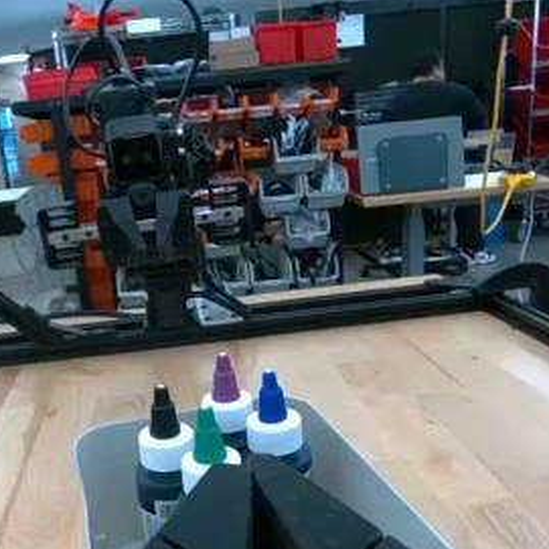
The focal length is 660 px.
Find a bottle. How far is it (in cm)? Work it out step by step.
Position in the image: (276, 422)
Opposite edges: (247, 434), (301, 418)
Size in pixels = √((301 − 247)² + (434 − 418)²) = 56 px
Actual size ≈ 2.8 cm
Depth = focal length × actual size ÷ size in pixels = 660 × 2.8 ÷ 56 = 33.0 cm
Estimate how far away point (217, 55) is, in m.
2.133
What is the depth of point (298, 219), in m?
2.225
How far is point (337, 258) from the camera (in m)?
2.297
